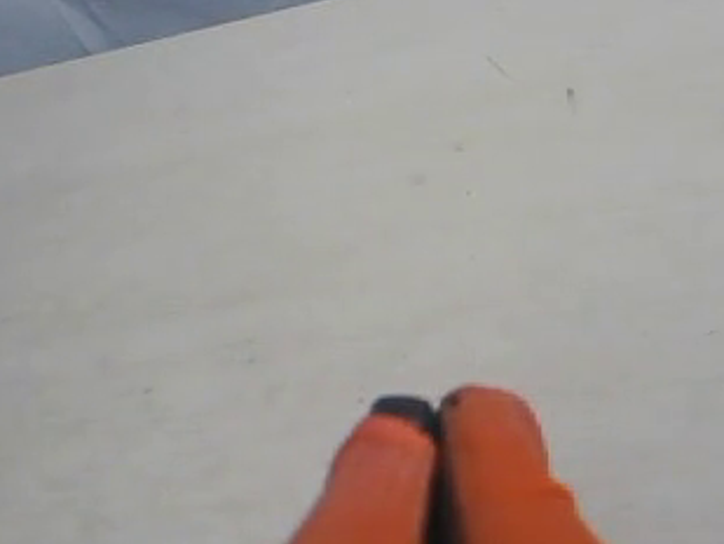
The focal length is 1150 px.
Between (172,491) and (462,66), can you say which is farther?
(462,66)

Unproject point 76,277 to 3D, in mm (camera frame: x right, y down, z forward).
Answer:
(-130, 2, 540)

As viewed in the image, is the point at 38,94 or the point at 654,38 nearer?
the point at 654,38

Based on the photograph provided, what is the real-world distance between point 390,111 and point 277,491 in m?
0.23

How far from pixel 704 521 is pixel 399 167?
0.781 feet

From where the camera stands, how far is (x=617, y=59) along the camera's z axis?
517 millimetres

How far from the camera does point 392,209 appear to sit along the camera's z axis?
0.49m

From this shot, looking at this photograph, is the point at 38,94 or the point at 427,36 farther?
the point at 38,94

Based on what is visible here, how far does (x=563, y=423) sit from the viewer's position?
366mm

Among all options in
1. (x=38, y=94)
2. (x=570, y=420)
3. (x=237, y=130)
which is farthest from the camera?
(x=38, y=94)

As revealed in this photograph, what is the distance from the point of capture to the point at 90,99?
688 millimetres

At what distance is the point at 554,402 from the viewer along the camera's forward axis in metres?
0.37

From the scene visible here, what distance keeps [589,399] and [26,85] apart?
494 mm

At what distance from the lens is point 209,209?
544mm

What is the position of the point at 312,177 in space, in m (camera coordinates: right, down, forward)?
(-0.023, -0.044, 0.533)

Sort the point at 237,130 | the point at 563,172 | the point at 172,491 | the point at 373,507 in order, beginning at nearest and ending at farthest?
the point at 373,507
the point at 172,491
the point at 563,172
the point at 237,130

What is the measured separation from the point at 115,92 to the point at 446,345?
0.35 m

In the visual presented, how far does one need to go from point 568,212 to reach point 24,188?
1.042 feet

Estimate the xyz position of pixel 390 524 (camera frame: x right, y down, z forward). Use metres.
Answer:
(0.002, 0.019, 0.090)

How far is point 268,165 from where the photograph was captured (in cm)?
55.8

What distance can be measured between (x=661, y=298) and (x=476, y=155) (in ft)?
0.44

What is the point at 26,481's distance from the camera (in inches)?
17.36

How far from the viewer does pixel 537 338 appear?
39.8 cm
